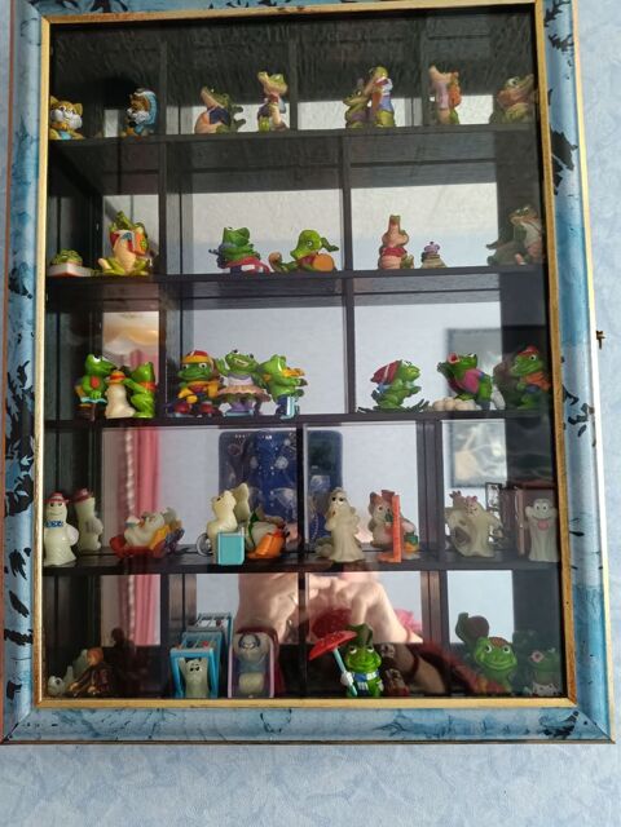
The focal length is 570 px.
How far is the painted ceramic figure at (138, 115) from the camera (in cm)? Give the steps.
Edge pixels: (144, 88), (138, 137)
Actual size ≈ 3.0 cm
Size in pixels = sqrt((144 - 138)^2 + (137 - 88)^2) = 49 px
Depth = focal length * actual size / size in pixels = 570 * 3.0 / 49 = 34.9 cm
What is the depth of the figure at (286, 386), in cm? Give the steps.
Edge pixels: (270, 357), (298, 412)
Actual size ≈ 3.7 cm
Size in pixels = sqrt((298 - 270)^2 + (412 - 357)^2) = 62 px
Depth = focal length * actual size / size in pixels = 570 * 3.7 / 62 = 34.0 cm
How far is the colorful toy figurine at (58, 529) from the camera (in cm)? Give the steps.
Edge pixels: (60, 492), (60, 567)
Actual size ≈ 4.4 cm
Size in pixels = 567 - 492 = 75 px
Depth = focal length * actual size / size in pixels = 570 * 4.4 / 75 = 33.4 cm
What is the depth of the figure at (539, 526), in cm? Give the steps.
Edge pixels: (540, 498), (541, 562)
Actual size ≈ 3.8 cm
Size in pixels = sqrt((541 - 540)^2 + (562 - 498)^2) = 64 px
Depth = focal length * actual size / size in pixels = 570 * 3.8 / 64 = 33.8 cm
